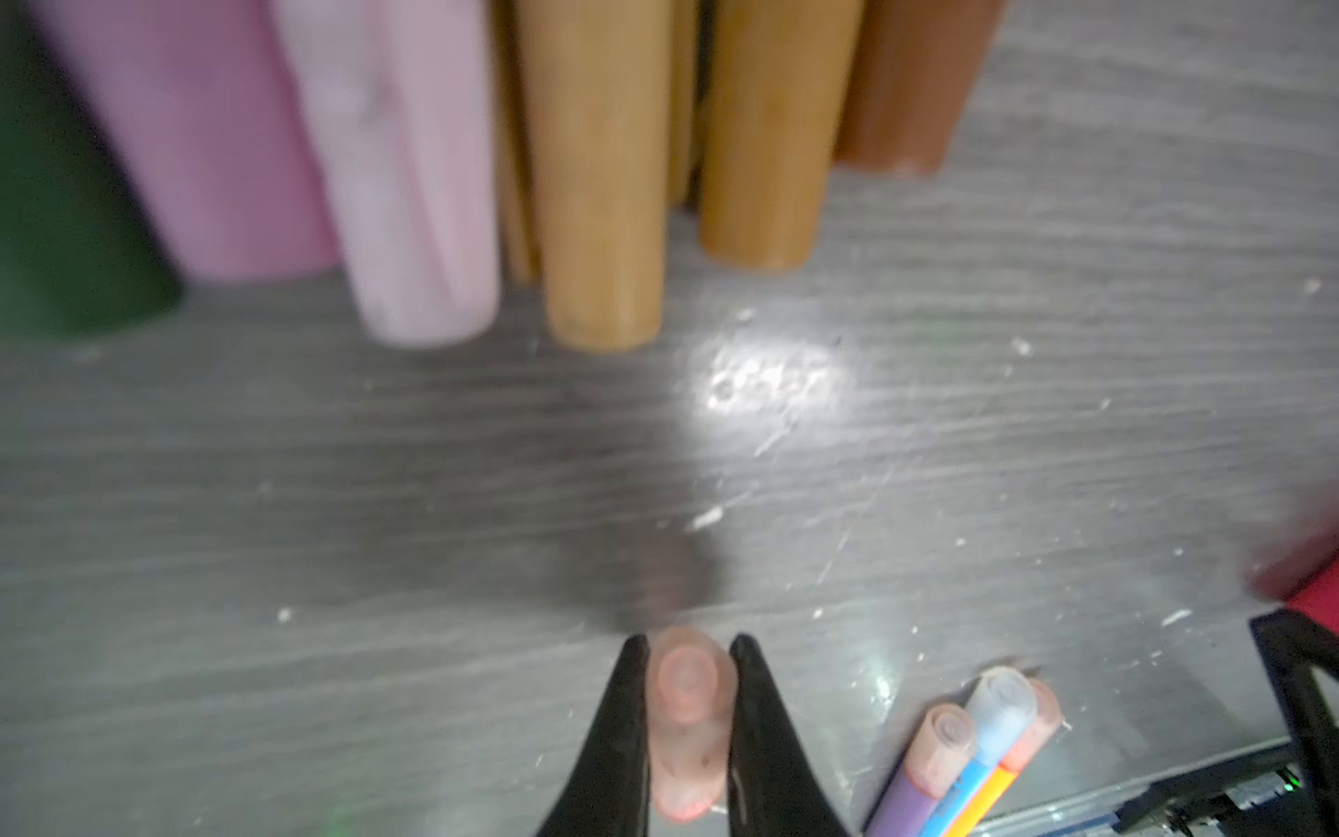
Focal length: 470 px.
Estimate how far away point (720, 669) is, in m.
0.082
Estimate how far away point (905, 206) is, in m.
0.062
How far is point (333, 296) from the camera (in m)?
0.053
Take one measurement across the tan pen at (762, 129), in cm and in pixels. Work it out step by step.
Actual size ≈ 1.2 cm
Edges: (706, 124), (834, 136)
Size in the image = √((834 - 706)² + (136 - 124)²) = 129 px
